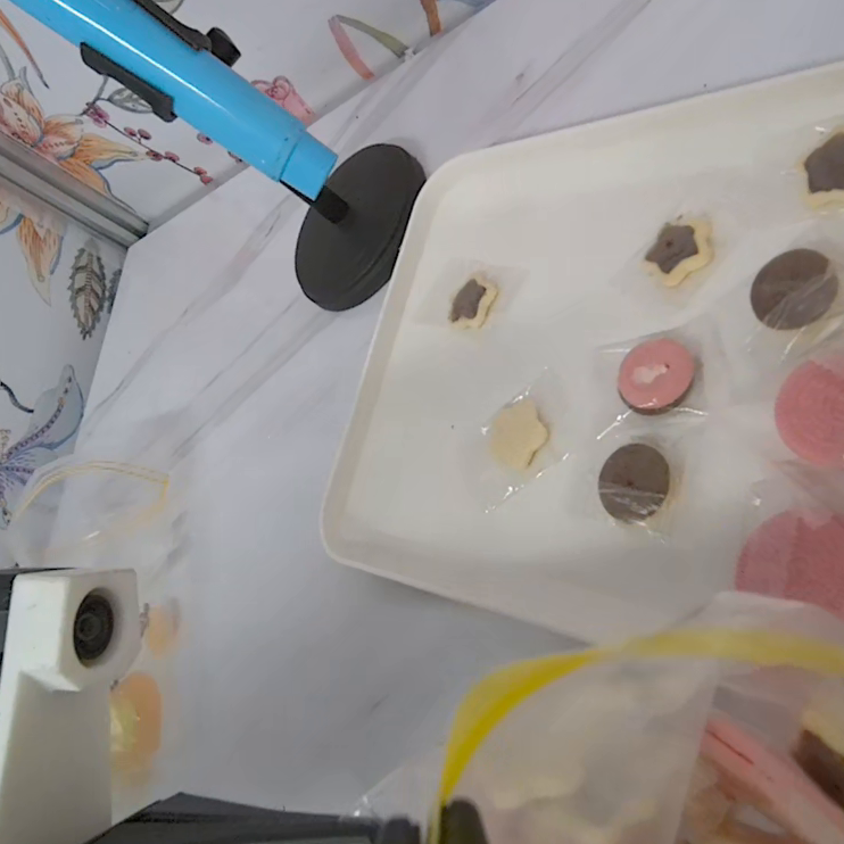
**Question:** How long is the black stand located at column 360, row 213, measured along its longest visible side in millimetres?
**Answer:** 110

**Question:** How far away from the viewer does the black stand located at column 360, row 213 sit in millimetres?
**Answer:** 502

